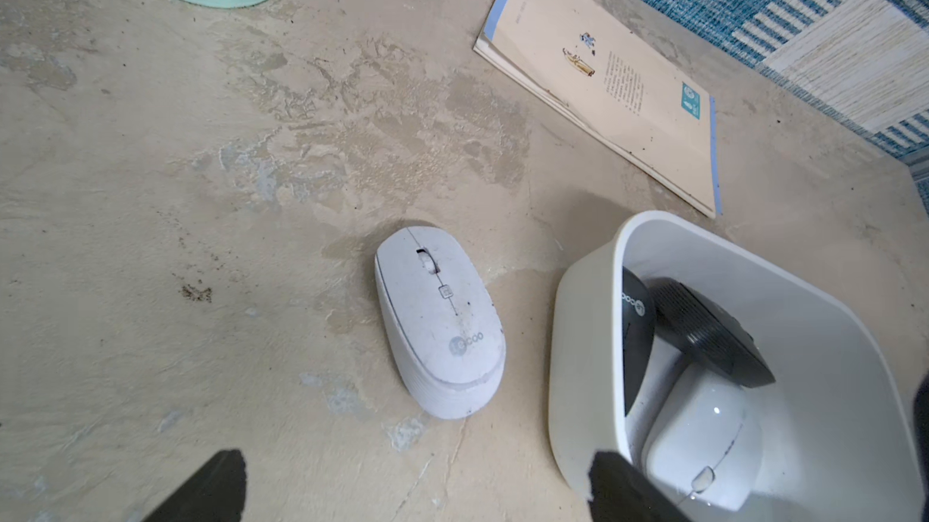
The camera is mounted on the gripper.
how far is the hand from the loose white mouse at the finger tips
Options: 0.07 m | 0.10 m | 0.15 m
=> 0.10 m
